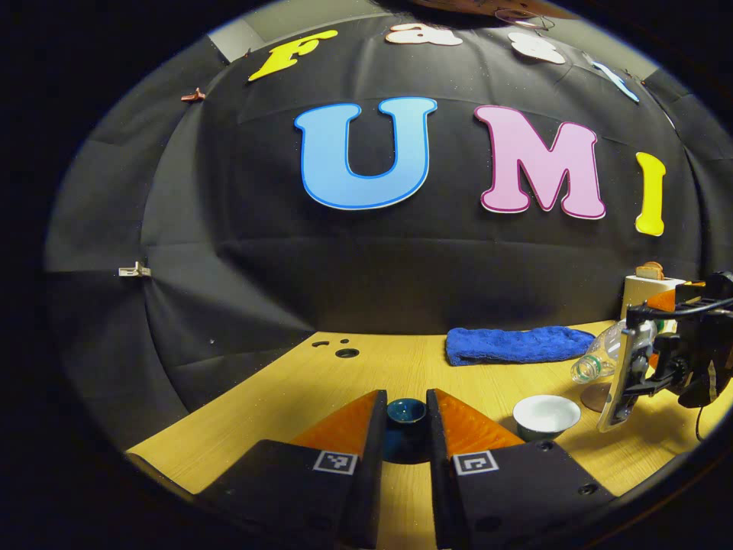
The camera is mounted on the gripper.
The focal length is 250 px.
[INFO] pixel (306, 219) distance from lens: 55 centimeters
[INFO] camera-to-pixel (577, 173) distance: 37 centimeters
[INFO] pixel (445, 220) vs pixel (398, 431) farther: pixel (445, 220)
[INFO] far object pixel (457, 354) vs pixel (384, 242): pixel (384, 242)
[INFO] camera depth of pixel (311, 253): 58 centimeters
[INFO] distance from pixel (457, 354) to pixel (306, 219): 46 centimeters
